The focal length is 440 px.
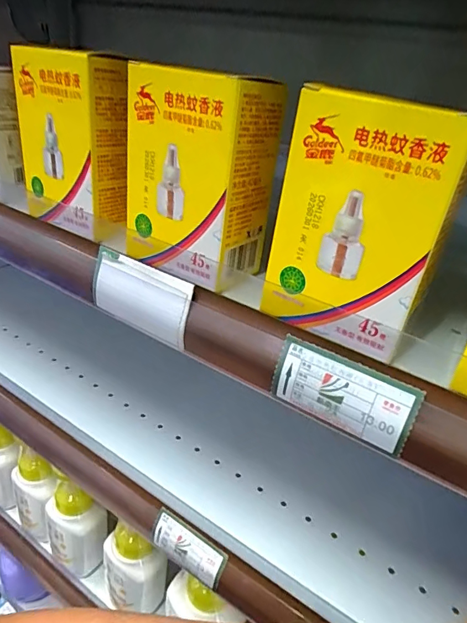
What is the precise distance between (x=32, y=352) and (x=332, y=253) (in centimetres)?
42.4

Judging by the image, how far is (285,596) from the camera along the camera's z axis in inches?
11.73

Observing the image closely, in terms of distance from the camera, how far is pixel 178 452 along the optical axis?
1.329ft

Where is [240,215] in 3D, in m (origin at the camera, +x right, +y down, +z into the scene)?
(0.003, -0.048, 0.220)

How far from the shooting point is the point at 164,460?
41.5cm

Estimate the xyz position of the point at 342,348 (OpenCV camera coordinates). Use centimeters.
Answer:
(4.9, 1.6, 19.4)

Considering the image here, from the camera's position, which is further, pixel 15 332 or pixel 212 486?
pixel 15 332

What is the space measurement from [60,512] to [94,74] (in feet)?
1.537

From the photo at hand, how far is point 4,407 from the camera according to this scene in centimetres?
43.1

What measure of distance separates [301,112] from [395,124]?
3.9 cm

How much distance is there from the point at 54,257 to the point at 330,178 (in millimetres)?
189

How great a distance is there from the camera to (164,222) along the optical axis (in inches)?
8.96

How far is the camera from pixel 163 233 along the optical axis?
230mm

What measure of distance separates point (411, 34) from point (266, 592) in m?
0.539

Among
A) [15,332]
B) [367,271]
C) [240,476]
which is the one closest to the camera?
[367,271]

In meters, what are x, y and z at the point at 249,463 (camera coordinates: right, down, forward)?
(0.014, 0.131, 0.376)

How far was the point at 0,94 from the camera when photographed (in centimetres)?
27.4

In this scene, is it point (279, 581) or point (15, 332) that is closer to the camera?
point (279, 581)

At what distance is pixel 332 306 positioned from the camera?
0.193 m

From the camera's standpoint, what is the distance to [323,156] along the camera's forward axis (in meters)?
0.175

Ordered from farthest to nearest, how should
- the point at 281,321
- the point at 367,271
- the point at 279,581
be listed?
the point at 279,581
the point at 281,321
the point at 367,271

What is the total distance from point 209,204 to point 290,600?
0.266 meters

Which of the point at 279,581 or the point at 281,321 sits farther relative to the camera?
the point at 279,581
